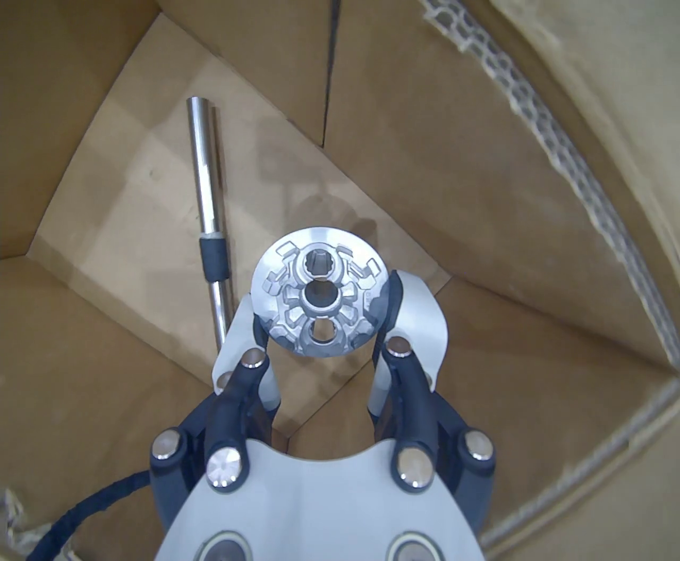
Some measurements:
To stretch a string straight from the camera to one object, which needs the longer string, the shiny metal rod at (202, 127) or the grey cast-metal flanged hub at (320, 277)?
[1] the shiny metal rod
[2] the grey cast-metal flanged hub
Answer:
1
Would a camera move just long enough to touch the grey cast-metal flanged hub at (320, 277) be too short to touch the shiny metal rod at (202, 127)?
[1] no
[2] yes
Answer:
2
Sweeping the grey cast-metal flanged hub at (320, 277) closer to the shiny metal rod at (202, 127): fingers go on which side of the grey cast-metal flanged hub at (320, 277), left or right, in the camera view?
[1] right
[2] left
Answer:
1
